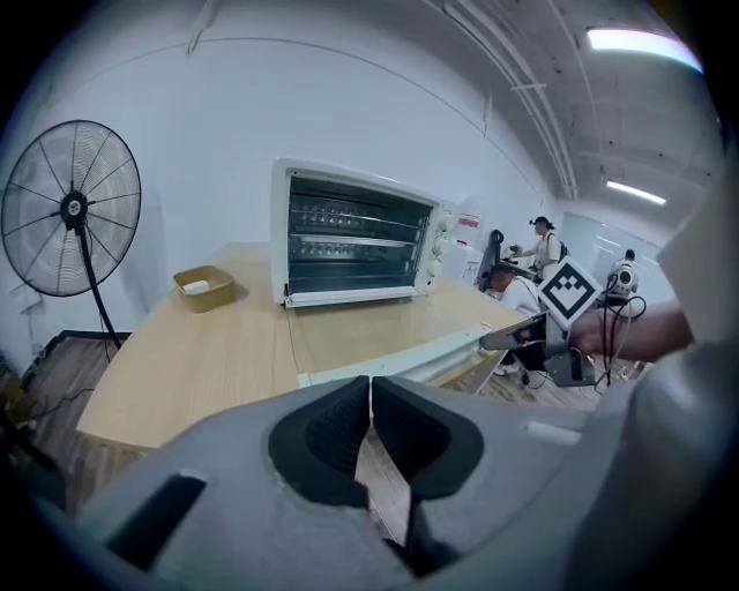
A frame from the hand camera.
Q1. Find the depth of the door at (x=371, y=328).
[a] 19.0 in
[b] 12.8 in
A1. [b]

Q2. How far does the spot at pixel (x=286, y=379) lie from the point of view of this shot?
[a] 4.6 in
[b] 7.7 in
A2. [b]

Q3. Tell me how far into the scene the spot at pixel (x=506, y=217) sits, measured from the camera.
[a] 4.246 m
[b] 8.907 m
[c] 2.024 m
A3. [c]

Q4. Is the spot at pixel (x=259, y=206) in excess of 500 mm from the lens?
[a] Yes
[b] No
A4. [a]

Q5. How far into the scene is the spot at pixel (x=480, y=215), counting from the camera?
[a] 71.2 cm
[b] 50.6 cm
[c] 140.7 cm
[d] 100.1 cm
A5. [c]

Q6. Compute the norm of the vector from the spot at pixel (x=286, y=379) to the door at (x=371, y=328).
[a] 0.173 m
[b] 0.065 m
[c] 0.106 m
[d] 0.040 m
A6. [a]

